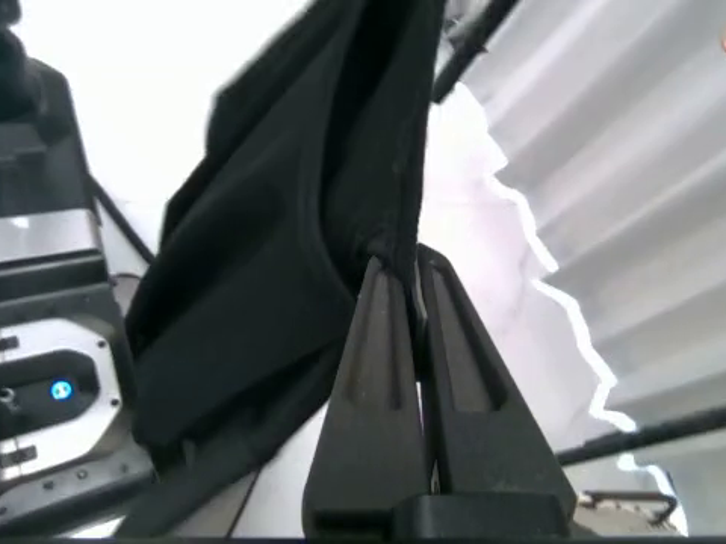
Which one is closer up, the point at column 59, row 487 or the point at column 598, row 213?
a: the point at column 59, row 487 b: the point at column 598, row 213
a
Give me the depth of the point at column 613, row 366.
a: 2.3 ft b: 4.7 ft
b
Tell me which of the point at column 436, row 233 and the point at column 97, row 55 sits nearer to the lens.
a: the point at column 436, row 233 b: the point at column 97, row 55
b
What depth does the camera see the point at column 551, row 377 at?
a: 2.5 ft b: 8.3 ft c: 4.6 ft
c
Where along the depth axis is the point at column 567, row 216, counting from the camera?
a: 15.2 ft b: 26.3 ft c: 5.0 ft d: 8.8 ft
c
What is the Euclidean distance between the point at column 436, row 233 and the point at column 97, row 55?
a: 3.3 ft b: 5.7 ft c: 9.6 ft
a
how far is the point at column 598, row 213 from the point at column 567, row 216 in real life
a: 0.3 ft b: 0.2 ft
a
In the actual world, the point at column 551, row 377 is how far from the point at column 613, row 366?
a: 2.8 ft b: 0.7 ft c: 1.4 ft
b
